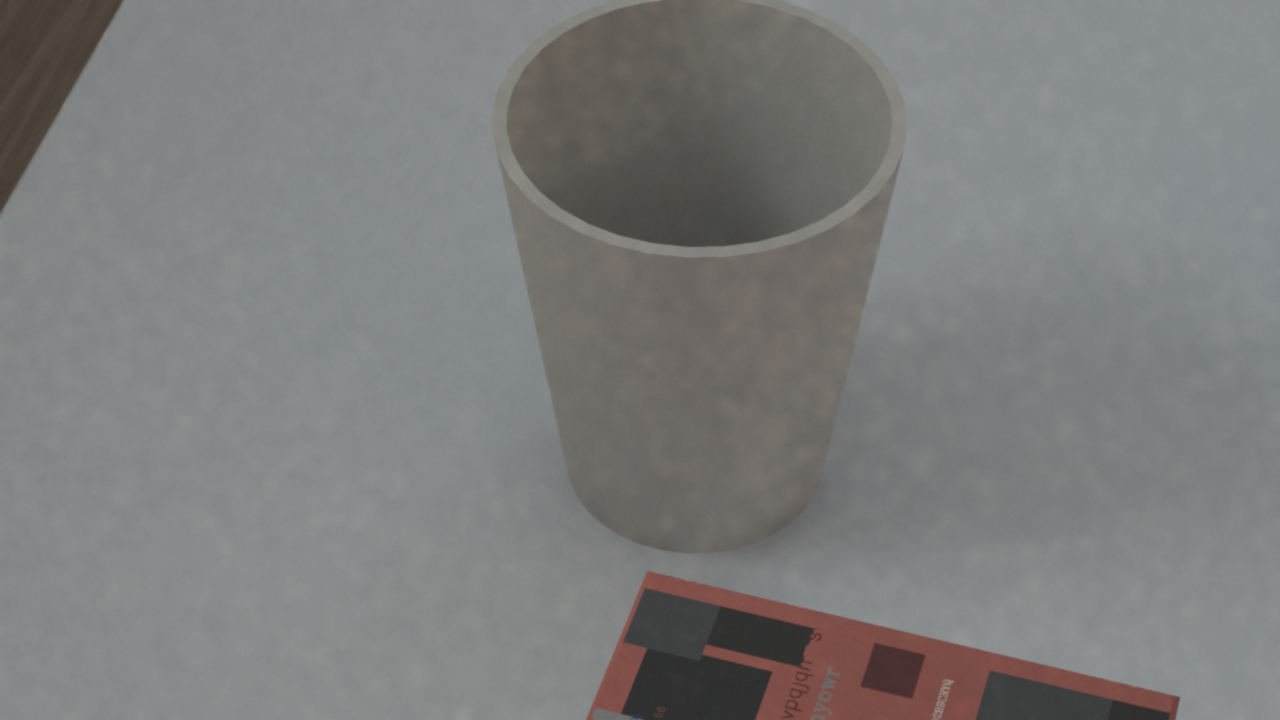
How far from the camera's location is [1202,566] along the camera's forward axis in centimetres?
61.4

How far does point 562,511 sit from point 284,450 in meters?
0.068

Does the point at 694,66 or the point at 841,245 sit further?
the point at 694,66

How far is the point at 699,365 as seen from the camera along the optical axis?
1.847 ft

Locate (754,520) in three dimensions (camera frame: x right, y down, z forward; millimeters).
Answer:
(25, 36, 612)

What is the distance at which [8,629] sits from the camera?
603 millimetres

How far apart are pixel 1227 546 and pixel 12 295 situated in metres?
0.297

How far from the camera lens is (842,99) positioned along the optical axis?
23.24 inches

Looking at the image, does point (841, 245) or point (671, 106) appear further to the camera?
point (671, 106)

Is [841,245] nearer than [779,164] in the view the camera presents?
Yes

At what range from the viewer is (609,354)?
0.568 metres

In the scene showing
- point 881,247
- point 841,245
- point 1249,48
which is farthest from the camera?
point 1249,48

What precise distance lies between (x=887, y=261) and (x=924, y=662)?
1.111 ft

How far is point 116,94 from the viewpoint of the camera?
73.2cm

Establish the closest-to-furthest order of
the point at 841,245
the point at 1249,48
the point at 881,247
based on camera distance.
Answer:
the point at 841,245 < the point at 881,247 < the point at 1249,48

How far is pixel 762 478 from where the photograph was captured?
600mm

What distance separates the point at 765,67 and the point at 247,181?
167 millimetres

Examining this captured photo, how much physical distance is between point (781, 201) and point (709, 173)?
18 millimetres

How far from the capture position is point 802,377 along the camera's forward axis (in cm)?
57.8

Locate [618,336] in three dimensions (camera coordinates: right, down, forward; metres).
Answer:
(-0.004, -0.005, 0.561)

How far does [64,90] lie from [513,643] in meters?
0.912

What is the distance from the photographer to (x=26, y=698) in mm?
589

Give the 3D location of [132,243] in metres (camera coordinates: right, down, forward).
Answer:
(-0.127, -0.029, 0.690)
